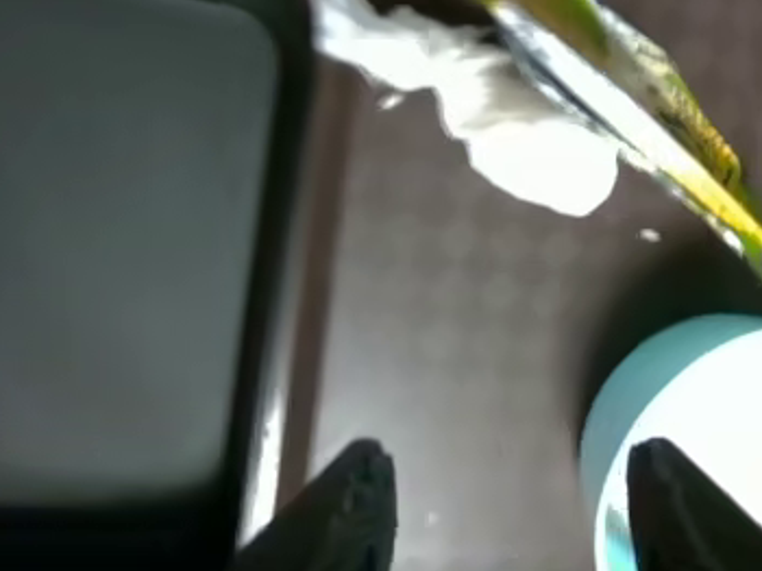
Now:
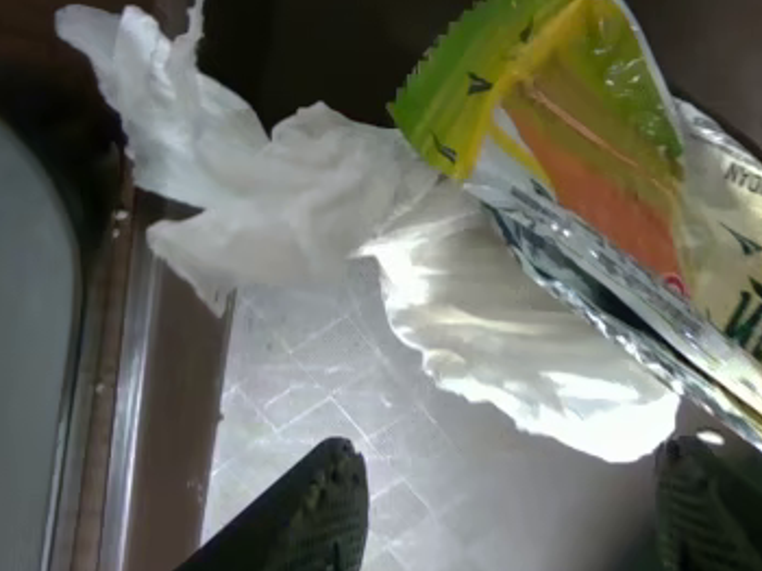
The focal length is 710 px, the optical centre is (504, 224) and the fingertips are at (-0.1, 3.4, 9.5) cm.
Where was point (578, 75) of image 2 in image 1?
out of view
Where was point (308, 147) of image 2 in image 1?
[405, 22]
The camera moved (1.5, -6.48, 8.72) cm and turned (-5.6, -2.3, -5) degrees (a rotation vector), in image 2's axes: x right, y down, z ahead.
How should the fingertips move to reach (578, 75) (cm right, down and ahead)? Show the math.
Match in image 1: out of view, so can't triangulate
Estimated depth ~ 10.6 cm
Right of the camera = (x - centre x) * depth / focal length = (578 - 504) * 10.6 / 710 = 1.1 cm
Down from the camera = (y - centre y) * depth / focal length = (75 - 224) * 10.6 / 710 = -2.2 cm
From the fingertips = (right, down, depth) - fingertips = (1.1, -2.2, 10.6) - (-0.1, 3.4, 9.5) = (1.2, -5.6, 1.1) cm
If I closed now, would that point be between the fingertips? no
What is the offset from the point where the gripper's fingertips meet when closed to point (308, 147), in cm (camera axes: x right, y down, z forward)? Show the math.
Match in image 1: (405, 22)
Lens distortion: small
Without the rotation = (405, 22) rotated by (5.6, 2.3, 5) degrees = (453, -61)
Disparity in y = -61 - 147 = -208 px
Pixels from centre = -61 - 224 = -285 px
Depth = (focal length * move down - pixels from centre * move ahead) / disparity = (710 * (-6.48) - (-285) * 8.72) / (-208) = (-4600.8 - (-2485.2)) / (-208) = -2115.6 / (-208) = 10.2 cm
Right of the camera = (x - centre x) * depth / focal length = (308 - 504) * 10.2 / 710 = -2.8 cm
Down from the camera = (y - centre y) * depth / focal length = (147 - 224) * 10.2 / 710 = -1.1 cm
From the fingertips = (right, down, depth) - fingertips = (-2.8, -1.1, 10.2) - (-0.1, 3.4, 9.5) = (-2.7, -4.5, 0.7) cm
If I closed now, would that point be between the fingertips? no
